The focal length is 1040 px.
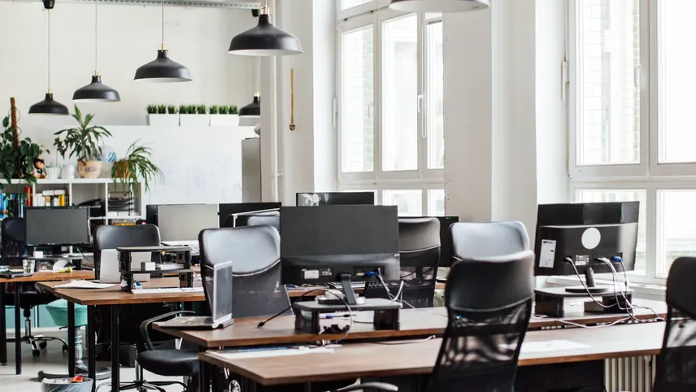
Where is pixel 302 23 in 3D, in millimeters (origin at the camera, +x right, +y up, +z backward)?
(-440, 1687, -10308)

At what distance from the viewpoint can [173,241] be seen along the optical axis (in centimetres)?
946

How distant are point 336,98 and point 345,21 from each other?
2.41ft

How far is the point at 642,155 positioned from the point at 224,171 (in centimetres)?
646

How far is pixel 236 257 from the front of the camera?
538cm

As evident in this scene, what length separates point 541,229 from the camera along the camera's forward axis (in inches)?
205

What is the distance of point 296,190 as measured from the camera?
10.7m

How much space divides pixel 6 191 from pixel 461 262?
811 cm

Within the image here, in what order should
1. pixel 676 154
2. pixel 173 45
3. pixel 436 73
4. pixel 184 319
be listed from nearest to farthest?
pixel 184 319, pixel 676 154, pixel 436 73, pixel 173 45

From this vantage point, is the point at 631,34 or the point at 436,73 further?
the point at 436,73

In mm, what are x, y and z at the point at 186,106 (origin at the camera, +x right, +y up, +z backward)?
(-1933, 1077, -12660)

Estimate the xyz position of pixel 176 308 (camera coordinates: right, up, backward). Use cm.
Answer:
(-123, -81, -755)

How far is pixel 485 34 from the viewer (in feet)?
24.0

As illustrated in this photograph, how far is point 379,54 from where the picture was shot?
9.35 metres

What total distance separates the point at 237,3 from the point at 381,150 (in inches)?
126

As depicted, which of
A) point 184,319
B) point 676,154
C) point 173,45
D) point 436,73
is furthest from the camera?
point 173,45

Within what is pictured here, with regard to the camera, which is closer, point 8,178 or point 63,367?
point 63,367

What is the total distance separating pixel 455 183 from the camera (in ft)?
25.4

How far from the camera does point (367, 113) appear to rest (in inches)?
387

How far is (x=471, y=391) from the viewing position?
3600mm

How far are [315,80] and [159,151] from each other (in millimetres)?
2569

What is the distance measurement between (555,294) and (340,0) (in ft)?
18.4
